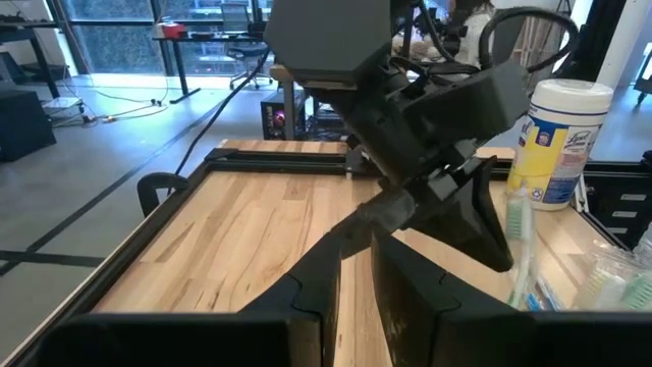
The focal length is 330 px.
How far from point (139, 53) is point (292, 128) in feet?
12.833

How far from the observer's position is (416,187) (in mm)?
214

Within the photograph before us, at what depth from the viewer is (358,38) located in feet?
0.523

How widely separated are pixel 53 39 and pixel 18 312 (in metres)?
4.684

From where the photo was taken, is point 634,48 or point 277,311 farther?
point 634,48

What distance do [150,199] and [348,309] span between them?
0.446m

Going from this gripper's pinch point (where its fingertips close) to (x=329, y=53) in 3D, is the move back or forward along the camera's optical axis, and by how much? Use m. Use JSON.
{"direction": "forward", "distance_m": 0.052}

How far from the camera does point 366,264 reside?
477mm

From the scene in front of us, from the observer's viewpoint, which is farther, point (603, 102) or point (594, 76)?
point (594, 76)

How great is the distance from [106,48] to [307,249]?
223.74 inches

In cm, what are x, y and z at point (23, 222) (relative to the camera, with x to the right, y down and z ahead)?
(-191.8, 22.7, 205.6)

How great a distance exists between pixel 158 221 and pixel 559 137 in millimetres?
676

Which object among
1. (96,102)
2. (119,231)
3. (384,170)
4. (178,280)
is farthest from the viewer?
(96,102)

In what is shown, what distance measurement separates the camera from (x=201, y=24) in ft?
13.844

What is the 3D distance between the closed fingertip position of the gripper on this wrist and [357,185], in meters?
0.578

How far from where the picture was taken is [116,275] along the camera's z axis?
0.448m

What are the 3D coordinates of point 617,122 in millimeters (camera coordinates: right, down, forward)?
(3121, -688, 3511)

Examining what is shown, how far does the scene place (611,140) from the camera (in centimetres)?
310.6

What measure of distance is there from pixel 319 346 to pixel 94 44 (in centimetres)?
612.3

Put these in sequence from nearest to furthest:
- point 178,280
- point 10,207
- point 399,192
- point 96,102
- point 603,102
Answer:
point 399,192, point 178,280, point 603,102, point 10,207, point 96,102

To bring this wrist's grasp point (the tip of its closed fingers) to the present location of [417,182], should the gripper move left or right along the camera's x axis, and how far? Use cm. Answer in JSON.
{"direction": "right", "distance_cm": 4.8}

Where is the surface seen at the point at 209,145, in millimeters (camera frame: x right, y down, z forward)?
(-1132, -395, 3137)

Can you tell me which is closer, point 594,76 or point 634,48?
point 594,76

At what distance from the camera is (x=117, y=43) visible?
184.32 inches

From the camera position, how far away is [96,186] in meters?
2.466

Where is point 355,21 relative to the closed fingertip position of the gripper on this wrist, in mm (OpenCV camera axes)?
(3, -99, 49)

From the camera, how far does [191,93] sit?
4.878 metres
